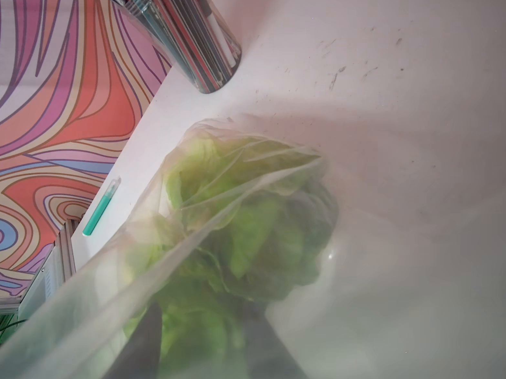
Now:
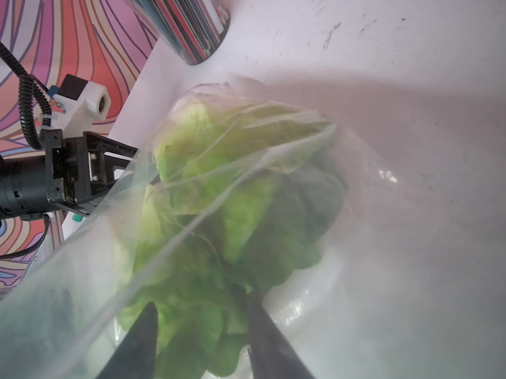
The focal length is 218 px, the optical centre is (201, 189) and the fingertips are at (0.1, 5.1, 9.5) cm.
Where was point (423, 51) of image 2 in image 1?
[420, 99]
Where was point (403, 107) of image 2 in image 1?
[401, 147]
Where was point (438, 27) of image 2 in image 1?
[433, 78]
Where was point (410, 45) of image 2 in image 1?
[409, 92]
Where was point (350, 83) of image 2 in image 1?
[354, 122]
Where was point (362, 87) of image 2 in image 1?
[365, 127]
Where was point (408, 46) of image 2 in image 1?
[407, 93]
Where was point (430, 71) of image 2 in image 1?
[426, 117]
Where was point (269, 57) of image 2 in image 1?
[278, 92]
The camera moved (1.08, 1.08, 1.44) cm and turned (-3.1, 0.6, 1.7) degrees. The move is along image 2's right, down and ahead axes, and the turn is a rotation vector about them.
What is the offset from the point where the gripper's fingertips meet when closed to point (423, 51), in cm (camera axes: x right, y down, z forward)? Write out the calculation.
Match in image 1: (420, 99)
Lens distortion: small, but non-square pixels can throw off triangulation
Depth by eye ≈ 15.3 cm
Right of the camera ≈ 15.7 cm
Down from the camera ≈ -9.1 cm
Offset = (right, down, depth) - fingertips = (15.7, -9.1, 15.3) - (0.1, 5.1, 9.5) = (15.6, -14.2, 5.8) cm
Between the fingers? no
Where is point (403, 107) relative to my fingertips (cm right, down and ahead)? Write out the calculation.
Match in image 1: (401, 147)
Lens distortion: small, but non-square pixels can throw off triangulation
Depth by eye ≈ 15.3 cm
Right of the camera ≈ 14.2 cm
Down from the camera ≈ -5.4 cm
Offset = (right, down, depth) - fingertips = (14.2, -5.4, 15.3) - (0.1, 5.1, 9.5) = (14.1, -10.5, 5.8) cm
Between the fingers? no
